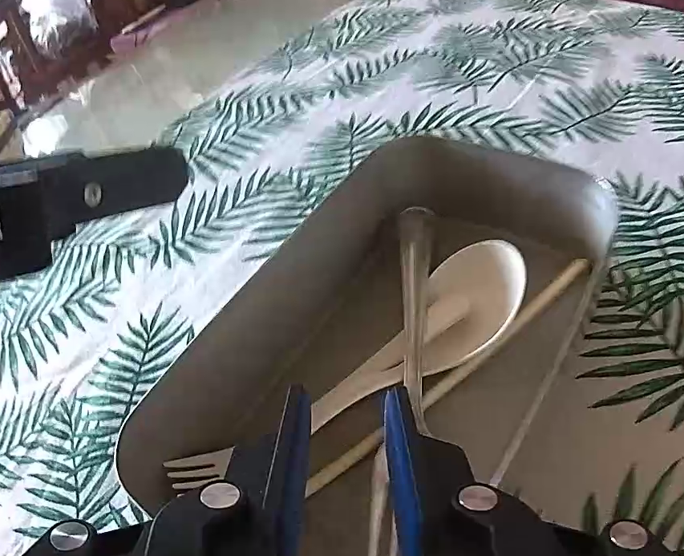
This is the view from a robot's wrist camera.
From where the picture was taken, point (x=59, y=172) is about 10.4 centimetres away.
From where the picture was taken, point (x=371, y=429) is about 19.8 centimetres away.
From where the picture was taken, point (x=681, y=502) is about 13.9 centimetres away.
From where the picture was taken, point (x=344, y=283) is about 24.2 centimetres away.
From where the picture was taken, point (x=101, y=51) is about 146.0 centimetres away.
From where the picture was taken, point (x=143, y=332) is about 26.8 centimetres away.
